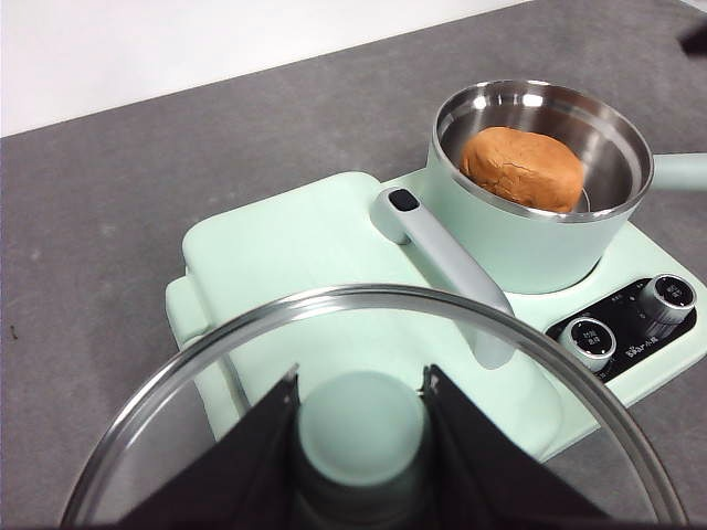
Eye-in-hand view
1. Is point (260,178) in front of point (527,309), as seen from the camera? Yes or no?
No
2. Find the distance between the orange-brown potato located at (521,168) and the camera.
357 mm
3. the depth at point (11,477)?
338 mm
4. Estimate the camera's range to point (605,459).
362 mm
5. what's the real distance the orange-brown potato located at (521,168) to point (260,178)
287 mm
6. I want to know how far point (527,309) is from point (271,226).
201 mm
